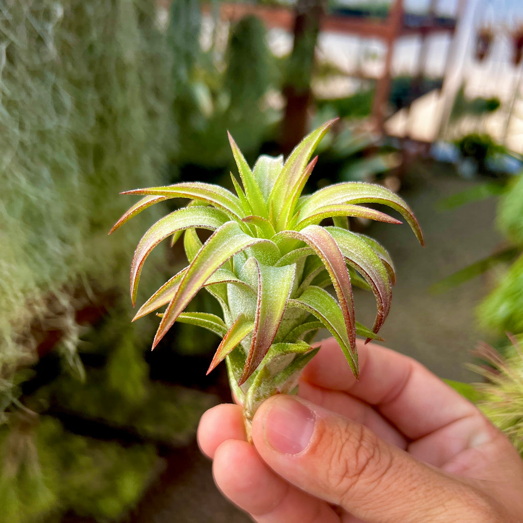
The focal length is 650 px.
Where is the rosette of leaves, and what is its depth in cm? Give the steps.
Position in the image: (270, 266)
Edges: (132, 296), (421, 235)
Apparent size = √((421 - 132)² + (296 - 235)²) = 295 px
Real size ≈ 7.5 cm
Depth = focal length · real size / apparent size = 650 · 7.5 / 295 = 16.5 cm
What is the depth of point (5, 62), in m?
0.217
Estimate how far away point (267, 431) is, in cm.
17.8
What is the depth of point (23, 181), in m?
0.231
